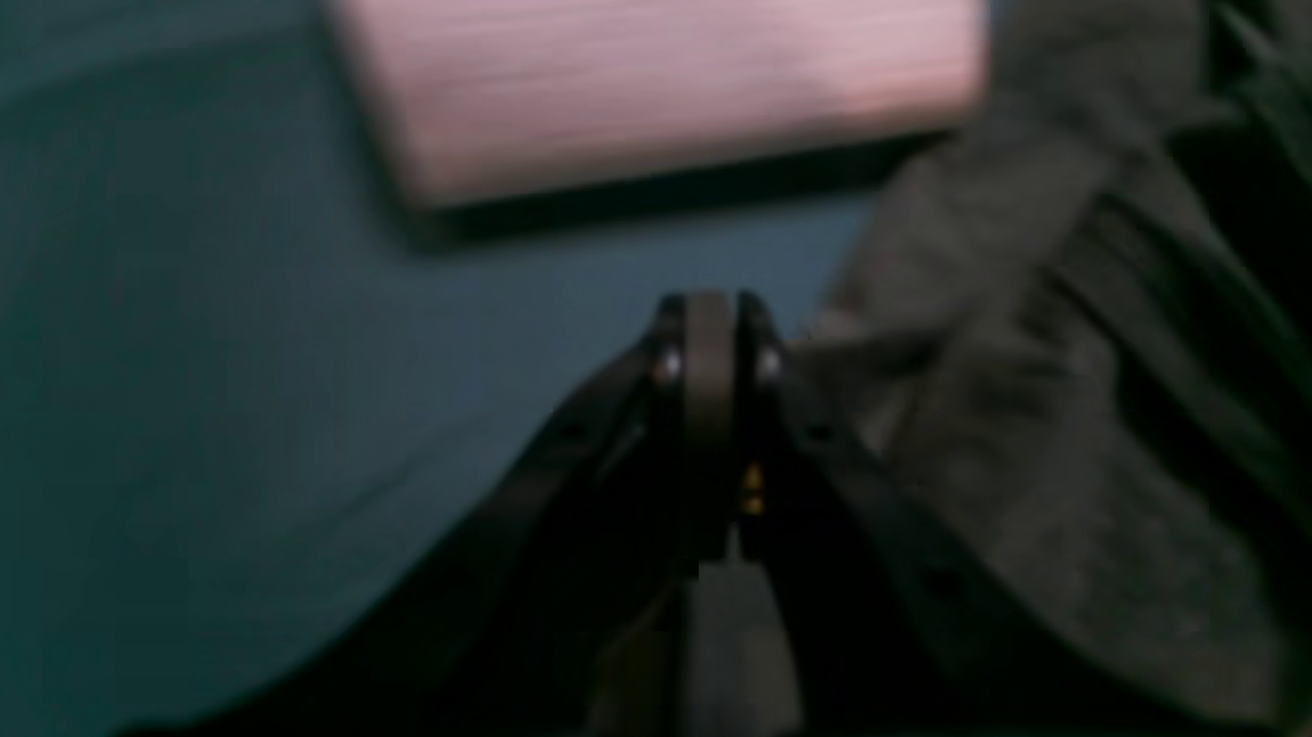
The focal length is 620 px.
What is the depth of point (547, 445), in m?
0.083
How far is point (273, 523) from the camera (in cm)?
15.1
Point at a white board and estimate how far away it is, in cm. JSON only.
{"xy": [663, 79], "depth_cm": 13.6}
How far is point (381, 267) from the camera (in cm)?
14.3
